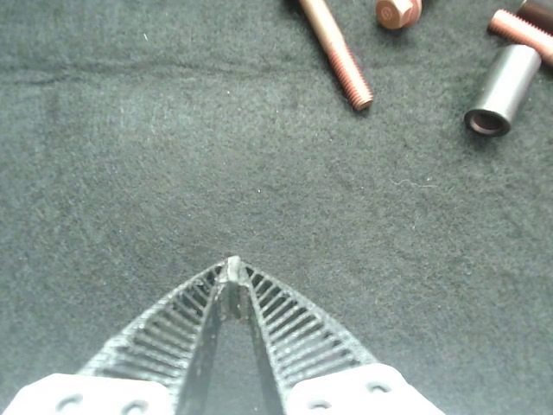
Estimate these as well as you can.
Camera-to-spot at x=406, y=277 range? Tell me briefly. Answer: About 6.0 in from the camera.
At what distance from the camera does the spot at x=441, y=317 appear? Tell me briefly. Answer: Estimated at 5.8 in.
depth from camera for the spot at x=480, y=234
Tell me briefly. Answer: 6.1 in or so.
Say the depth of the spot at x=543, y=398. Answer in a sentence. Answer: That's 5.6 in.
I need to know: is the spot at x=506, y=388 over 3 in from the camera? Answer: yes
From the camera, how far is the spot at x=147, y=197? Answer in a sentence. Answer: It's about 6.4 in away.
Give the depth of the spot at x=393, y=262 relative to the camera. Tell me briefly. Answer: 6.0 in, roughly.
